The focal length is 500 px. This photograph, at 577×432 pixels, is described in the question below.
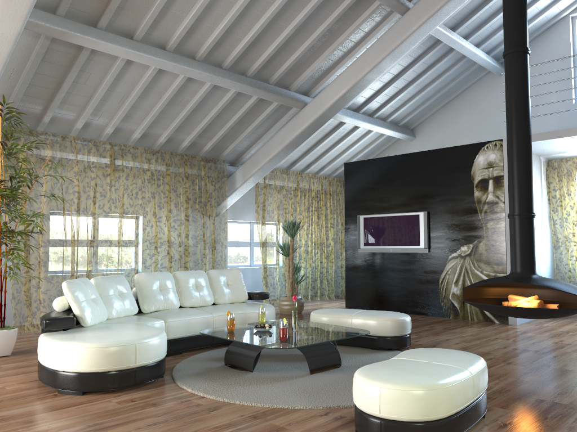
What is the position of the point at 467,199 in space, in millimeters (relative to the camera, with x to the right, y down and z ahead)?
(2655, -238, 7415)

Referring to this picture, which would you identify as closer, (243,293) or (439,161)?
(243,293)

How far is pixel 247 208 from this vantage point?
10.0 meters

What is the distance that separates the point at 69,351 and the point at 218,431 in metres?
1.41

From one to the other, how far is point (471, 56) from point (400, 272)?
11.9ft

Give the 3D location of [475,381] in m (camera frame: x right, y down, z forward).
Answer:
(1.08, 0.96, 2.89)

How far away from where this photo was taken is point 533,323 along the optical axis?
697 cm

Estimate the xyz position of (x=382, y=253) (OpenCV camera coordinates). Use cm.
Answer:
(159, 63, 840)

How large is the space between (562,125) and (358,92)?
357cm

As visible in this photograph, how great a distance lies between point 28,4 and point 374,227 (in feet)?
19.5

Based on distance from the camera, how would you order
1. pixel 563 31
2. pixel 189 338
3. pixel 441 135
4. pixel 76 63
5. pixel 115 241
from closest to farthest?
pixel 189 338, pixel 76 63, pixel 563 31, pixel 441 135, pixel 115 241

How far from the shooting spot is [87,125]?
6.79 meters

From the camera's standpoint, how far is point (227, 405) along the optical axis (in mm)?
3349

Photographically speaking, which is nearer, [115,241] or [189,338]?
[189,338]

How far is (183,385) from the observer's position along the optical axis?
12.5ft

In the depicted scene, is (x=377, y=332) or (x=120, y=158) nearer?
(x=377, y=332)

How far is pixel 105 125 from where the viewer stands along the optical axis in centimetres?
692

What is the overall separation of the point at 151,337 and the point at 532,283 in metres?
3.37

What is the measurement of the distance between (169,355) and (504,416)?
3.06 metres

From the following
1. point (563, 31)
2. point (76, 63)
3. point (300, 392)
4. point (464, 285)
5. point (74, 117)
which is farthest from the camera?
point (563, 31)

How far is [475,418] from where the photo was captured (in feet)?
9.49

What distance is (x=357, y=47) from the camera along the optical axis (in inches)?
283

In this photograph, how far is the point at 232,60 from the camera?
6497mm
